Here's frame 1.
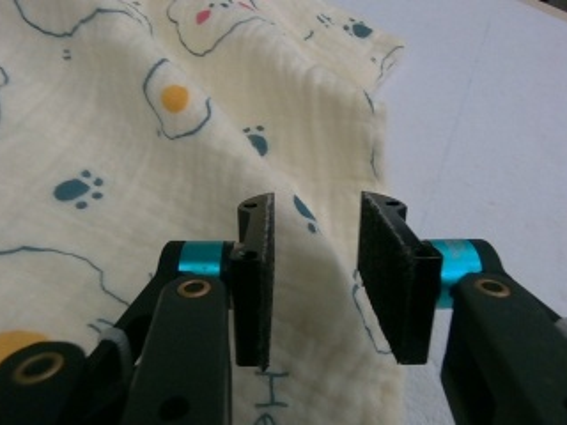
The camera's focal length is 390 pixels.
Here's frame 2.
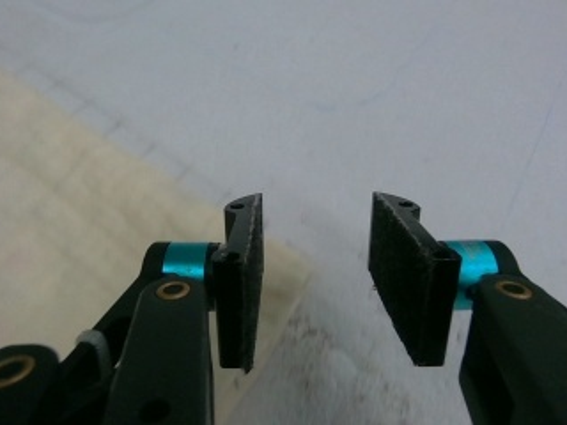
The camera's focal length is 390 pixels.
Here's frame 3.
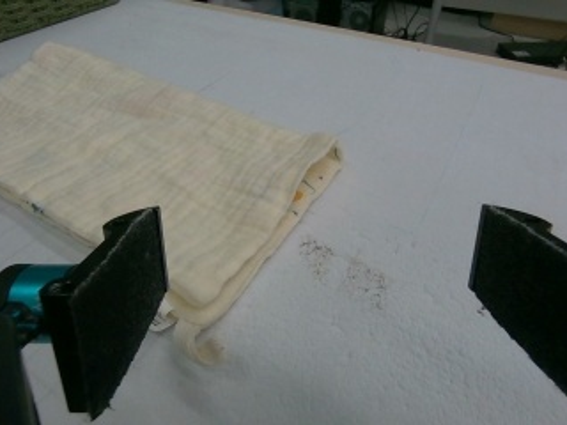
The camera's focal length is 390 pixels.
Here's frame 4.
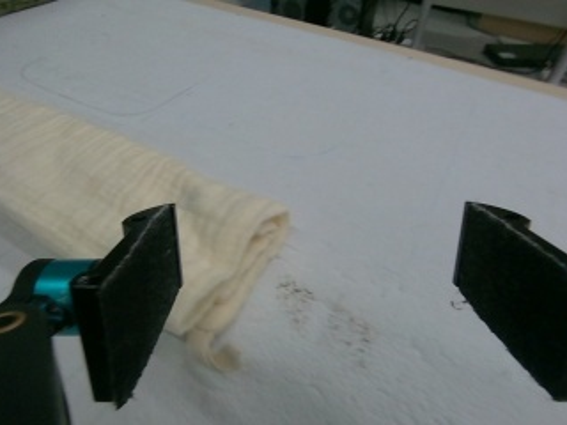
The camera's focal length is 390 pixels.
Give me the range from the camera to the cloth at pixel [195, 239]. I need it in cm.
17.7
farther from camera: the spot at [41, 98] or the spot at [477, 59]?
spot at [477, 59]
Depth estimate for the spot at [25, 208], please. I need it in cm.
19.3
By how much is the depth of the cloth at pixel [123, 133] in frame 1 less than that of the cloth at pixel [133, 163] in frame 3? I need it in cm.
13.0
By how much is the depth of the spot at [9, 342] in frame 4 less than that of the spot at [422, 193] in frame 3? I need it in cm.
17.6
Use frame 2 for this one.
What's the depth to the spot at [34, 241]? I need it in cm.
13.3
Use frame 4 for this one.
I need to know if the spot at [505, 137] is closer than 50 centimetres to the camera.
Yes
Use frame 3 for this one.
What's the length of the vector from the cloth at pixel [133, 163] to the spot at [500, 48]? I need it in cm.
224.7
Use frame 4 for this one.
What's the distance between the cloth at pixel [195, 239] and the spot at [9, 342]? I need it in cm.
12.3
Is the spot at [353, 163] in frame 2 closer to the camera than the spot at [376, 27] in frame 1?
Yes
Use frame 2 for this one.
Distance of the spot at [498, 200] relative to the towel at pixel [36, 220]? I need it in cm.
17.9
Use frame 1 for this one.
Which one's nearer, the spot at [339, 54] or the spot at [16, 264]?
spot at [16, 264]
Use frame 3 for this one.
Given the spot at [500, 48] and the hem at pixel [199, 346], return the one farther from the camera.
spot at [500, 48]
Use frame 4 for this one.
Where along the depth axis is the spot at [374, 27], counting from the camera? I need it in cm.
193.8
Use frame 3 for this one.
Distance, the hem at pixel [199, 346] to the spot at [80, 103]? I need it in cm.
24.0
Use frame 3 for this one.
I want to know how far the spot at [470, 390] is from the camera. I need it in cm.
14.8
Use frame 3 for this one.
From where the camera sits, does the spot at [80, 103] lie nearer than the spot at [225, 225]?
No
